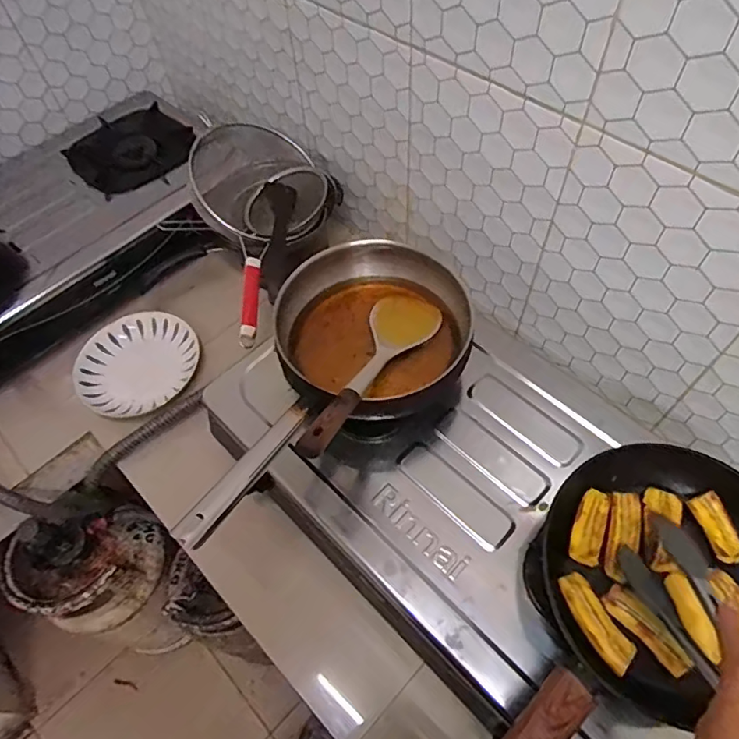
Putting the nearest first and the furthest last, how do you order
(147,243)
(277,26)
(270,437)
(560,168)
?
1. (270,437)
2. (560,168)
3. (277,26)
4. (147,243)

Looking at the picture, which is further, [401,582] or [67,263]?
[67,263]

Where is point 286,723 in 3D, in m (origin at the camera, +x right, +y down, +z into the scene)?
(-0.205, 0.877, 1.316)

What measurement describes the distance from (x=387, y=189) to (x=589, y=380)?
46.4cm

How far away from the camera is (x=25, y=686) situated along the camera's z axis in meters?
1.400

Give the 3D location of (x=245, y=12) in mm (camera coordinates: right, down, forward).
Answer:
(-209, -605, 901)

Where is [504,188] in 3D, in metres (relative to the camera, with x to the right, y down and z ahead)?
(0.182, -0.244, 0.715)

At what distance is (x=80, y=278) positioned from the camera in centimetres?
91.5

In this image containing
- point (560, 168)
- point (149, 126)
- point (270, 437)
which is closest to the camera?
point (270, 437)

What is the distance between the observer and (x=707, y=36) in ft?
1.448

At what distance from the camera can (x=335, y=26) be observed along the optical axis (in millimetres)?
775

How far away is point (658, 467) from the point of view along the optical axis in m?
0.599

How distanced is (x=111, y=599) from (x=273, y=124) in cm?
97.4

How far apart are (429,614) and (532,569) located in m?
0.126

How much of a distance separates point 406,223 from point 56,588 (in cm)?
97.4

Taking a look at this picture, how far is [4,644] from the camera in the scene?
139.3 centimetres

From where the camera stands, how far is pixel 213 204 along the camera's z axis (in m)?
0.998

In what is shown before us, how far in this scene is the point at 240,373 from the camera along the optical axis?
2.519ft

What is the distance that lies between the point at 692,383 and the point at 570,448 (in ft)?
0.608

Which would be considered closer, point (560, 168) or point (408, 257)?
point (560, 168)

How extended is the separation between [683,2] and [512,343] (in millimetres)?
530

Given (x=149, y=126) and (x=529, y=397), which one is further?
(x=149, y=126)

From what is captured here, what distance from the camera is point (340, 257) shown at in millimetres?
755
